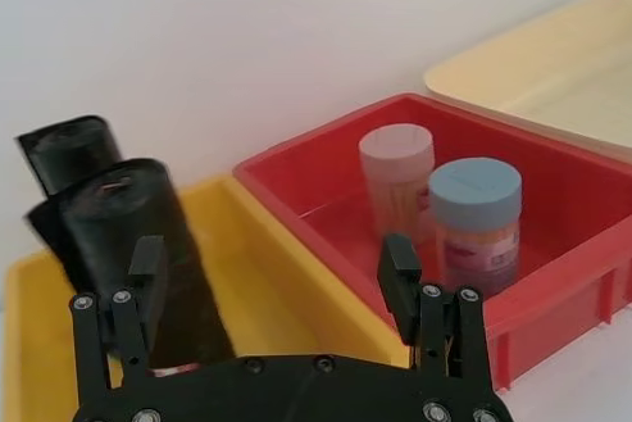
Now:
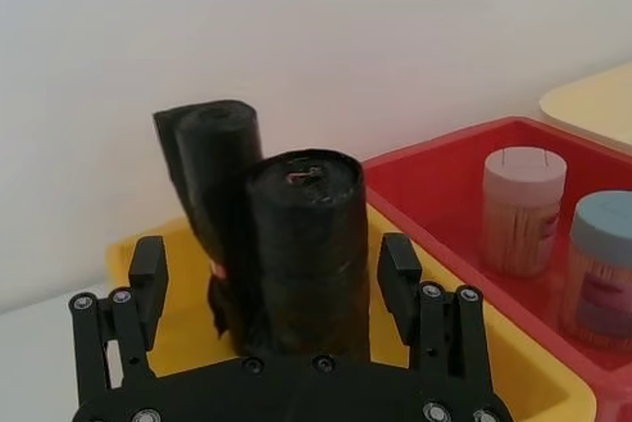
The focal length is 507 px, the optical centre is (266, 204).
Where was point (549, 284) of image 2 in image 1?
[433, 253]
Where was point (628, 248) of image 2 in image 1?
[472, 213]
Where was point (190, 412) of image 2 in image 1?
on the gripper
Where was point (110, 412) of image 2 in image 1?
on the gripper
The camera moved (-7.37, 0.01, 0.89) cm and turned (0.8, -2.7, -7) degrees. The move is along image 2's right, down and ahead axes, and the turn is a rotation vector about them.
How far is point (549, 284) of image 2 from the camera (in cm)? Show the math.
Same point in image 1: (433, 253)
Lens distortion: small
With the camera's turn undone = (433, 253) rotated by (-0.8, 2.7, 7) degrees = (452, 283)
Shift in x = 452 - 549 = -97 px
Pixels from centre = 452 - 266 = 186 px
Depth = (focal length * move right - pixels from centre * move ahead) / shift = (507 * (-7.37) - 186 * 0.89) / (-97) = (-3736.59 - 165.54) / (-97) = -3902.13 / (-97) = 40.2 cm
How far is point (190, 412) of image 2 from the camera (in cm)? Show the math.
Same point in image 1: it moves with the camera, so can't triangulate
Depth ~ 10.8 cm
